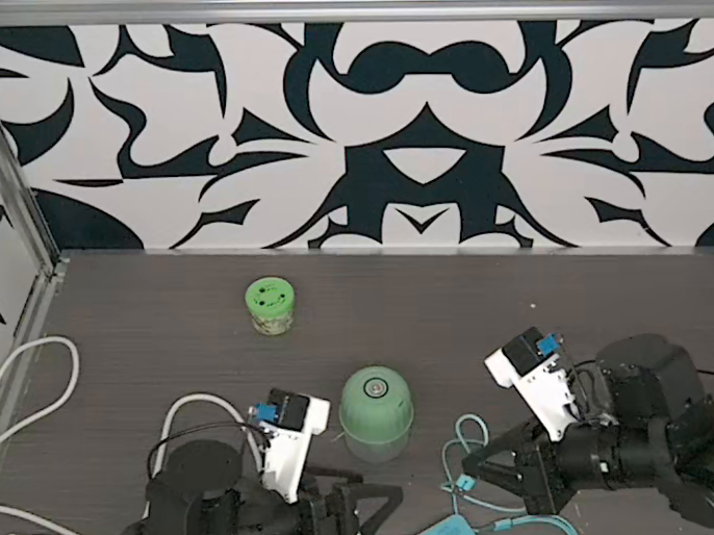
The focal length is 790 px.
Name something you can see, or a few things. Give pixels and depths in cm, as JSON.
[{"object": "green cordless meat grinder", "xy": [378, 411], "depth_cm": 92.4}, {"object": "small green lid jar", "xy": [269, 299], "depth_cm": 109.8}]
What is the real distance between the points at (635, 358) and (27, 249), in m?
0.987
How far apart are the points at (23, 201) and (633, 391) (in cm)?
94.0
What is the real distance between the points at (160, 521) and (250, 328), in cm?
56.0
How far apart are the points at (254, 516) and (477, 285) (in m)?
0.687
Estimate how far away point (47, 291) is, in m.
1.226
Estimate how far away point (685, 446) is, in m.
0.578
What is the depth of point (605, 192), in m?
1.189
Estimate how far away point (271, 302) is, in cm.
109.8
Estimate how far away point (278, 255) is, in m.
1.239
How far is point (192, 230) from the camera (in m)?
1.237
